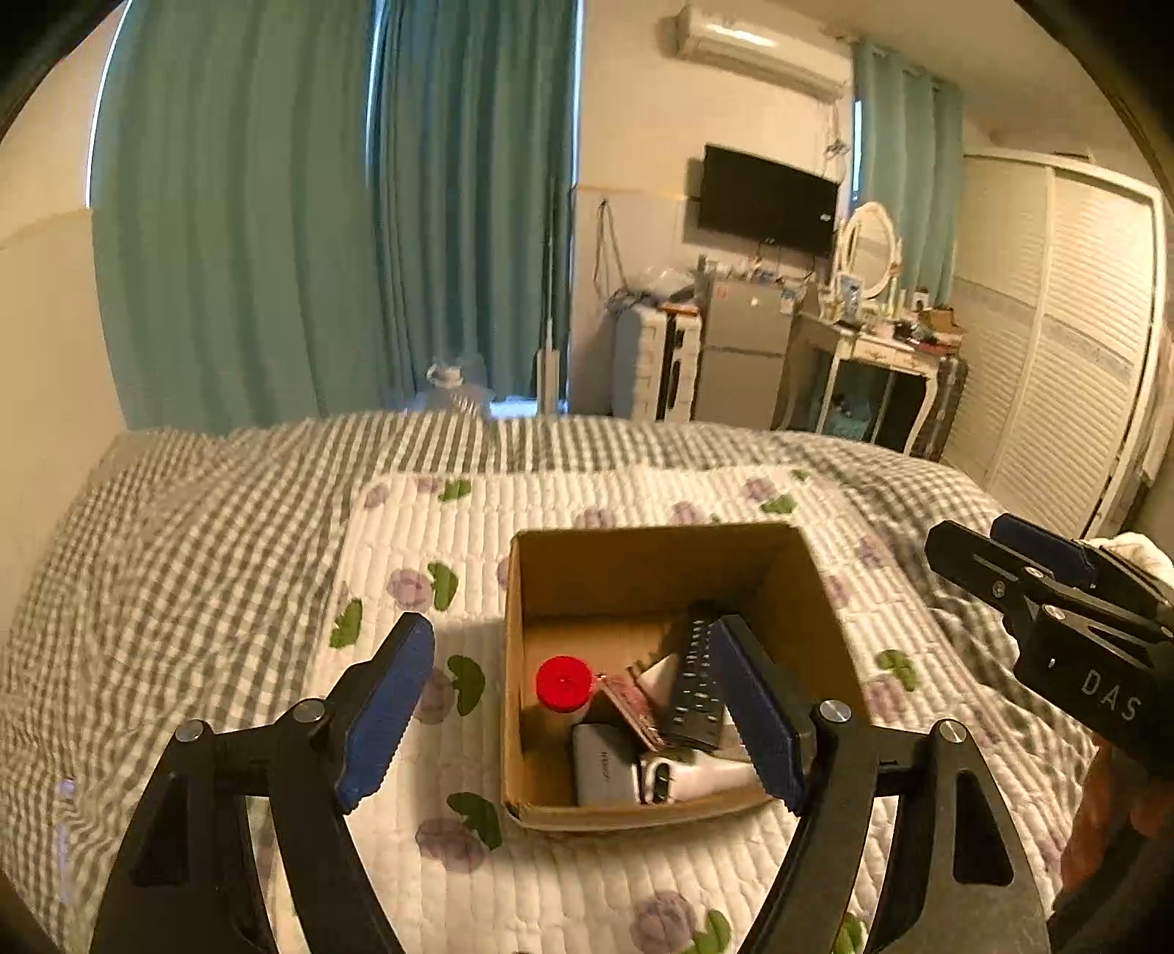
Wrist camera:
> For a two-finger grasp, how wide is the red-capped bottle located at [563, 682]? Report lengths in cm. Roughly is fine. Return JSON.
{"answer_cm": 4}
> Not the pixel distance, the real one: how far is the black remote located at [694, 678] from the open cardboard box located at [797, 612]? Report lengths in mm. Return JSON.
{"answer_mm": 97}
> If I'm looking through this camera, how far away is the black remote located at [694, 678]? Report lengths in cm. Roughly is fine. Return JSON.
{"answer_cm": 29}
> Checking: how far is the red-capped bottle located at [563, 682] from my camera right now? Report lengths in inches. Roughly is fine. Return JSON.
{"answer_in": 10}
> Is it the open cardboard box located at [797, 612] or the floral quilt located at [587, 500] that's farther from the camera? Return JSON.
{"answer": "floral quilt"}
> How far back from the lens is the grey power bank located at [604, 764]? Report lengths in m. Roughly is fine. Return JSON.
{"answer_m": 0.25}
